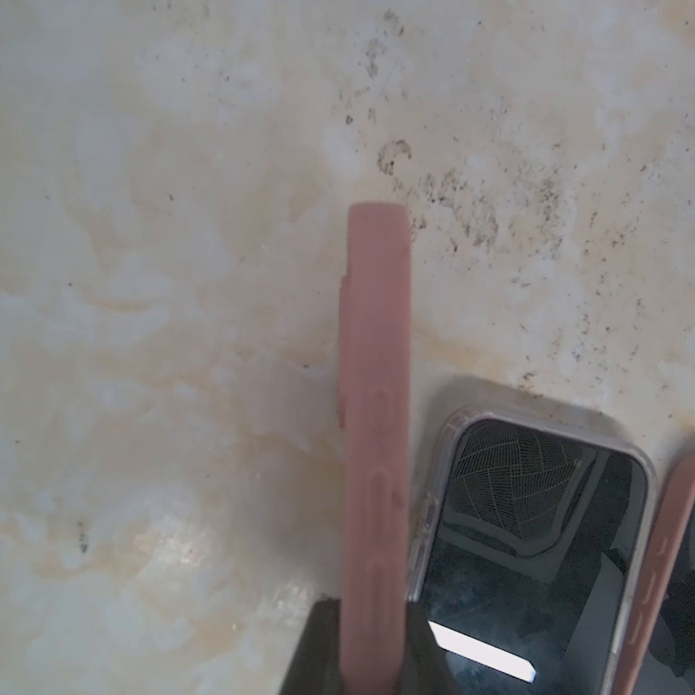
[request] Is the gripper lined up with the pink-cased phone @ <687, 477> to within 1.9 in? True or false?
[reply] False.
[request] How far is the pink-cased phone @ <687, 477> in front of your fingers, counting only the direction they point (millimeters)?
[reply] 55
